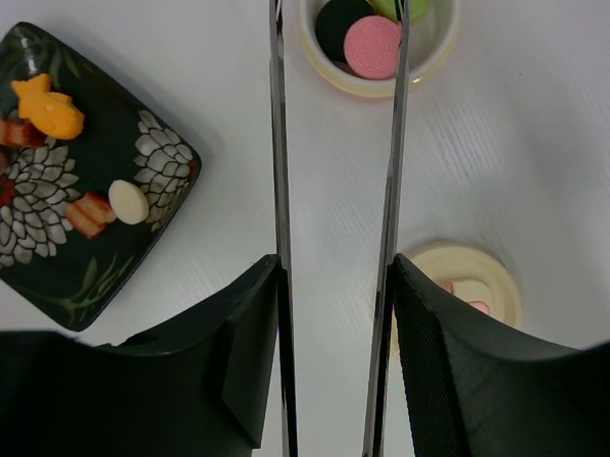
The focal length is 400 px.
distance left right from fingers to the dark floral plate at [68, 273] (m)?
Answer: Left: 0.23 m.
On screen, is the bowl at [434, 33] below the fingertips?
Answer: No.
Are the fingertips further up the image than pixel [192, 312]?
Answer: Yes.
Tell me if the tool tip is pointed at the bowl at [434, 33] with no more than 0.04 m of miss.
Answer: No.
